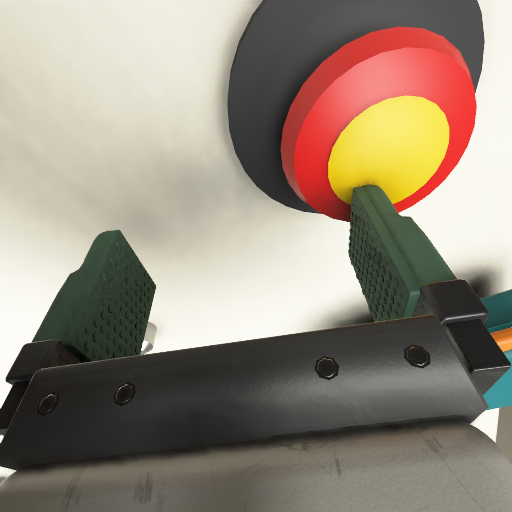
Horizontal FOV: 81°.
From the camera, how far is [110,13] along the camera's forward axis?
0.412ft

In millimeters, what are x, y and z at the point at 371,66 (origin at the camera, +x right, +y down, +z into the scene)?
(37, -60, 94)

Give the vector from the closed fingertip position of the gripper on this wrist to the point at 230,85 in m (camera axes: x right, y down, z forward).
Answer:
(-0.005, -0.071, 0.003)

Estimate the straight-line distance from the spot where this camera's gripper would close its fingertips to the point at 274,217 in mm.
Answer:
79

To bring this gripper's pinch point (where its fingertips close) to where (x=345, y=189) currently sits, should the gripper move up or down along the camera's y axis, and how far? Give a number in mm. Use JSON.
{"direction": "up", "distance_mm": 20}

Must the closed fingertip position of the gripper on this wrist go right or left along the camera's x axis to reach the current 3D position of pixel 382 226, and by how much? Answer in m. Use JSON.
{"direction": "right", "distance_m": 0.047}

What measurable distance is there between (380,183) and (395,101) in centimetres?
2.8

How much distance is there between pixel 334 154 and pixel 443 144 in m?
0.039

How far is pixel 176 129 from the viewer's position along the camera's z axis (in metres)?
0.160

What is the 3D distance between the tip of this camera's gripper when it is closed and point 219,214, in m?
0.075

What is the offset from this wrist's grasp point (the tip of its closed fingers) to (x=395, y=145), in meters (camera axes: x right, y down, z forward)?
(0.055, -0.033, -0.028)

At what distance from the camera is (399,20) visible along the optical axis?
0.109m

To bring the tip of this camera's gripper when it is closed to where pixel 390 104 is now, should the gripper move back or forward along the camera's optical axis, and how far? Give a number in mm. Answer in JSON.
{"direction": "back", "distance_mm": 34}

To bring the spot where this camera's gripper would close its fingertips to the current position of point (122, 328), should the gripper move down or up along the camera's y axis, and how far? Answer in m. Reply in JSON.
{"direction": "down", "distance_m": 0.033}

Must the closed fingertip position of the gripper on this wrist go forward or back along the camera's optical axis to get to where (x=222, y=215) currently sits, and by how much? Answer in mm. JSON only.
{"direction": "forward", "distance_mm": 70}

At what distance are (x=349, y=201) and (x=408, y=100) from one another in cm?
4.0

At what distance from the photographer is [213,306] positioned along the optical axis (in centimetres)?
27.1

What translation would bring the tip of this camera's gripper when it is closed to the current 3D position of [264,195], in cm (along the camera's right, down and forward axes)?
(1.2, -3.3, 6.1)

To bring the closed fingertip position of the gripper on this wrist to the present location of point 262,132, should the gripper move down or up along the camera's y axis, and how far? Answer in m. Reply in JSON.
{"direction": "up", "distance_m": 0.052}

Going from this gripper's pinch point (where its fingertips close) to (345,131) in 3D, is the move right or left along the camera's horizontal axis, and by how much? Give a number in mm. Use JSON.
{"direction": "right", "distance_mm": 37}
